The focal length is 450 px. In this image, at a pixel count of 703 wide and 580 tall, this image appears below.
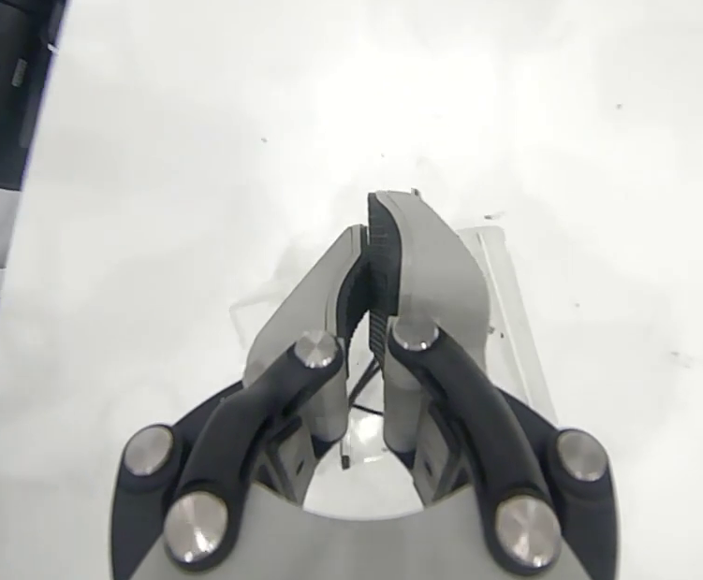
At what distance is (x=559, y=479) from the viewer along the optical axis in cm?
7.2

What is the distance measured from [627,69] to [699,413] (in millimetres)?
138

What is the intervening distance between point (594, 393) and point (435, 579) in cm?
15.2

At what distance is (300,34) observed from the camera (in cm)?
16.3

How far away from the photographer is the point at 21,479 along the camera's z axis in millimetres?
227

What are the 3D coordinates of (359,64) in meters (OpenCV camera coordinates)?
(0.005, -0.088, 0.163)

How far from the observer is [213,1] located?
163 millimetres

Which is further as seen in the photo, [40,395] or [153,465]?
[40,395]

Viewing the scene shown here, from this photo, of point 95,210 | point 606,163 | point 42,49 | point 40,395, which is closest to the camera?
point 606,163

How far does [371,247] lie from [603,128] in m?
0.110

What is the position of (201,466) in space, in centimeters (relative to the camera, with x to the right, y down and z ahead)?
(-2.2, 2.6, 7.0)

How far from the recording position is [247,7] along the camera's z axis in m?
0.162

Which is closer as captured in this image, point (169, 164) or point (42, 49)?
point (169, 164)

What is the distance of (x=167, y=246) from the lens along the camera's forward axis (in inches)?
7.44

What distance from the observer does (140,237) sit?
0.622 feet

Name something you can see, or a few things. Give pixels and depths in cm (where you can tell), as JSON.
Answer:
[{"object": "thin dark strand", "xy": [356, 392]}, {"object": "worktop", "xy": [587, 30], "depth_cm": 15.1}]

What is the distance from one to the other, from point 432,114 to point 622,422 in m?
0.144

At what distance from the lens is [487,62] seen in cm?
15.8
